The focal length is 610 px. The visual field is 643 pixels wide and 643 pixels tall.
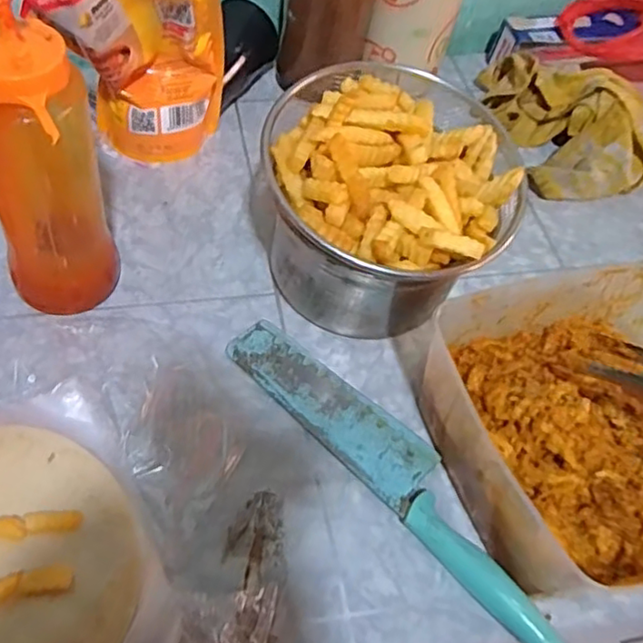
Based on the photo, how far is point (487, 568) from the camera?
15.96 inches

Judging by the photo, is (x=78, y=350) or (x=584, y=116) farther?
(x=584, y=116)

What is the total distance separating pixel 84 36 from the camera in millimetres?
459

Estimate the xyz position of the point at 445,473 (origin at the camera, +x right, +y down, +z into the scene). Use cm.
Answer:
(8.9, 11.3, 46.2)

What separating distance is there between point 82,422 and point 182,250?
0.192 meters

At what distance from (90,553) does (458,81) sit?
64.1 centimetres

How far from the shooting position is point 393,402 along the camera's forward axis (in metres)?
0.491

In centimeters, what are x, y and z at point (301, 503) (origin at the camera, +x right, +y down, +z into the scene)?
(-1.5, 12.8, 42.7)

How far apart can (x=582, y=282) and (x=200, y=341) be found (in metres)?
0.287

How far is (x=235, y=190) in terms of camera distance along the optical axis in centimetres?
59.4

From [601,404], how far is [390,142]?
24.8cm

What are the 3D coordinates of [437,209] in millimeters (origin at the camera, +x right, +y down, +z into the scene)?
(78, -77, 449)

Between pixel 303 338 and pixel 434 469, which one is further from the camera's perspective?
pixel 303 338

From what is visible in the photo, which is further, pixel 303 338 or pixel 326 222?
pixel 303 338

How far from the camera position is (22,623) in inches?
12.80

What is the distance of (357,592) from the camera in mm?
402

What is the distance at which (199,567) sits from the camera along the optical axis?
0.390m

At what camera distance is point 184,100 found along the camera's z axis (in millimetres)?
566

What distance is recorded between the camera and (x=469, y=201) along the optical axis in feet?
1.519

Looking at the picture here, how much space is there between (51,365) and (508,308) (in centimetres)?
34.3

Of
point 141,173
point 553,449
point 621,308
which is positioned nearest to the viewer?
point 553,449

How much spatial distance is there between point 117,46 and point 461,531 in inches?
17.93

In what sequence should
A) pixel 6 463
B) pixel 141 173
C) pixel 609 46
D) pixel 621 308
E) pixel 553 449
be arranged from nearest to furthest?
1. pixel 6 463
2. pixel 553 449
3. pixel 621 308
4. pixel 141 173
5. pixel 609 46
